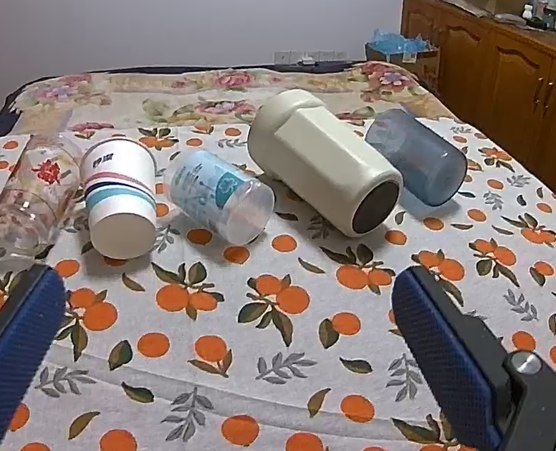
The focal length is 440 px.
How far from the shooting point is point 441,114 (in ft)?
4.043

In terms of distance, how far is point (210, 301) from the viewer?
30.7cm

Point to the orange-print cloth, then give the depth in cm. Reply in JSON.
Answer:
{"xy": [234, 361], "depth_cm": 26.9}

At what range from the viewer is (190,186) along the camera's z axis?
13.63 inches

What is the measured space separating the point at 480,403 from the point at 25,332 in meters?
0.097

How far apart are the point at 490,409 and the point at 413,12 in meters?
2.492

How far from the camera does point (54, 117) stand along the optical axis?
41.91 inches

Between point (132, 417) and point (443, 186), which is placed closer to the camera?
point (132, 417)

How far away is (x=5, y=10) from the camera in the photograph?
67.23 inches

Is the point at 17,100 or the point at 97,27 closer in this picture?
the point at 17,100

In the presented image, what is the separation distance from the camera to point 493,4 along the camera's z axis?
158.1 cm

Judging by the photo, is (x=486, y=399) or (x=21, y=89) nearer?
(x=486, y=399)

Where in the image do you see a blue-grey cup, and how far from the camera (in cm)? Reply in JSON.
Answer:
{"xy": [416, 157], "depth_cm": 40.7}

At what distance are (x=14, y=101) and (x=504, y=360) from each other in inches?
57.09

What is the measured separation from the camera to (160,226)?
1.214 ft

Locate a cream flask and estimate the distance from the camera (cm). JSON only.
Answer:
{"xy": [323, 161], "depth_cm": 35.6}

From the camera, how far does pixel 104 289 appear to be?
0.996 feet

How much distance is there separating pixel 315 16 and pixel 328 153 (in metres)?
2.114

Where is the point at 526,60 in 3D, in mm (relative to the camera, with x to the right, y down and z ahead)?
(1002, -595, 1449)

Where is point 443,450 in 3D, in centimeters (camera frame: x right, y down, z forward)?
(9.9, 13.5, 22.3)
